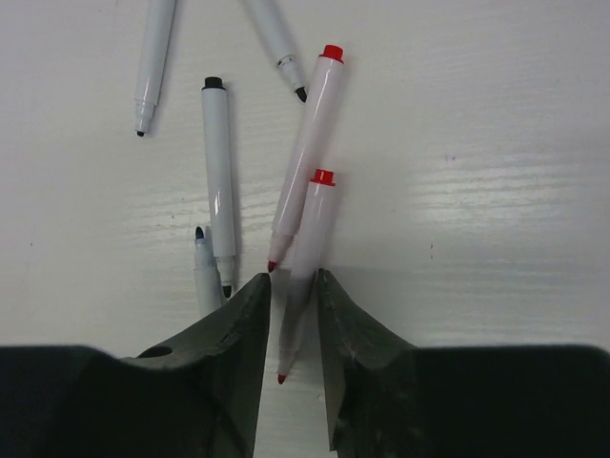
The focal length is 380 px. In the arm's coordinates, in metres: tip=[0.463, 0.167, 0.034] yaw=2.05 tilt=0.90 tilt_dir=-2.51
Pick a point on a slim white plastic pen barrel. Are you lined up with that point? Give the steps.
Slim white plastic pen barrel: pixel (327, 80)
Where the gripper would land, going straight down: (293, 280)
Gap right in the picture ≈ 0.015 m
Gap up in the picture ≈ 0.077 m
Picture right, in the arm's axes = (cos(yaw), sin(yaw)) = (cos(2.05), sin(2.05)) = (-0.461, 0.887)
Picture up, in the arm's axes = (-sin(yaw), cos(yaw)) = (-0.887, -0.461)
Move = gap right × picture right + gap up × picture up = 0.015 × (-0.461, 0.887) + 0.077 × (-0.887, -0.461) = (-0.075, -0.022) m
Goal = tip + move = (0.463, 0.167) + (-0.075, -0.022) = (0.388, 0.145) m
Distance to move = √((-0.075)² + (-0.022)²) = 0.078 m
Lined up (within 0.02 m)? 0.078 ≥ 0.02, so no
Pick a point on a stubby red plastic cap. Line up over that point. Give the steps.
Stubby red plastic cap: pixel (334, 52)
Where the gripper would land, going straight down: (293, 280)
Gap right in the picture ≈ 0.018 m
Gap up in the picture ≈ 0.085 m
Picture right, in the arm's axes = (cos(yaw), sin(yaw)) = (cos(2.05), sin(2.05)) = (-0.461, 0.887)
Picture up, in the arm's axes = (-sin(yaw), cos(yaw)) = (-0.887, -0.461)
Move = gap right × picture right + gap up × picture up = 0.018 × (-0.461, 0.887) + 0.085 × (-0.887, -0.461) = (-0.084, -0.023) m
Goal = tip + move = (0.463, 0.167) + (-0.084, -0.023) = (0.379, 0.144) m
Distance to move = √((-0.084)² + (-0.023)²) = 0.087 m
Lined up before moving (within 0.02 m)? 0.087 ≥ 0.02, so no
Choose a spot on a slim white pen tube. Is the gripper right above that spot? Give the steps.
Slim white pen tube: pixel (214, 102)
Where the gripper would land, going straight down: (293, 280)
Gap right in the picture ≈ -0.030 m
Gap up in the picture ≈ 0.071 m
Picture right, in the arm's axes = (cos(yaw), sin(yaw)) = (cos(2.05), sin(2.05)) = (-0.461, 0.887)
Picture up, in the arm's axes = (-sin(yaw), cos(yaw)) = (-0.887, -0.461)
Move = gap right × picture right + gap up × picture up = -0.030 × (-0.461, 0.887) + 0.071 × (-0.887, -0.461) = (-0.049, -0.059) m
Goal = tip + move = (0.463, 0.167) + (-0.049, -0.059) = (0.414, 0.108) m
Distance to move = √((-0.049)² + (-0.059)²) = 0.077 m
Lined up (within 0.02 m)? 0.077 ≥ 0.02, so no
